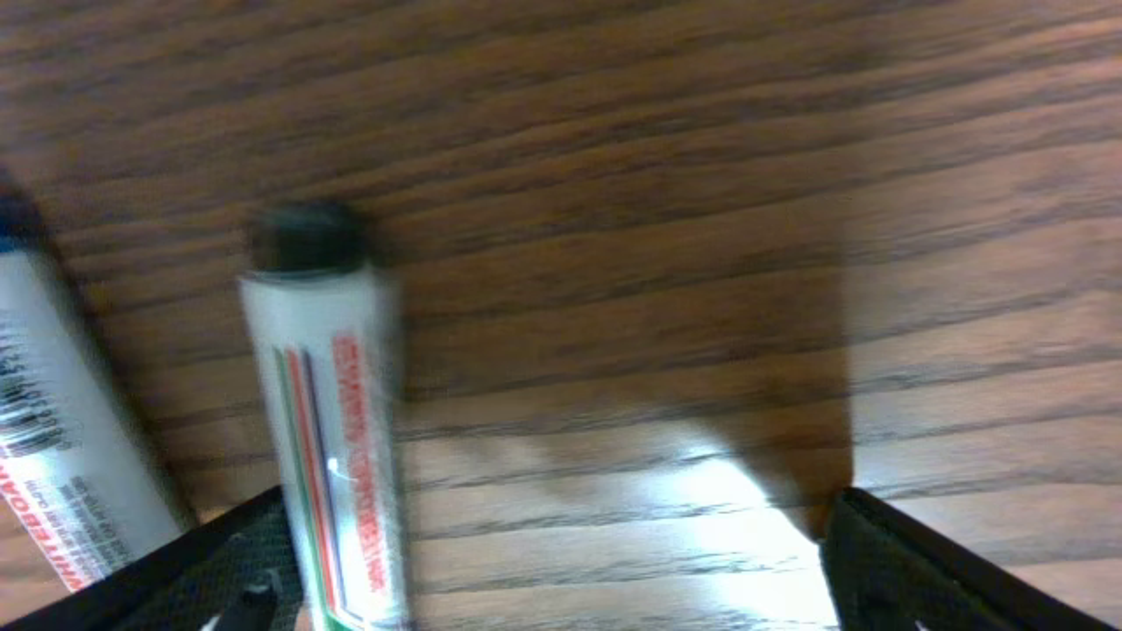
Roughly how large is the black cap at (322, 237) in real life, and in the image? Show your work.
True span ≈ 1.7 cm
Edges: (249, 237), (363, 237)
Span in the image = 363 − 249 = 114 px
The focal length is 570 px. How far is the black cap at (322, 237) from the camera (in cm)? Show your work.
Depth = focal length × true span / span in the image = 570 × 1.7 / 114 = 8.5 cm
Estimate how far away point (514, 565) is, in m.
0.101
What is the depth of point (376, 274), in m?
0.082
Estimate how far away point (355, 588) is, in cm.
9.2
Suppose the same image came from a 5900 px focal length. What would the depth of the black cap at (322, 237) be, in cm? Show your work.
Depth = focal length × true span / span in the image = 5900 × 1.7 / 114 = 88.0 cm
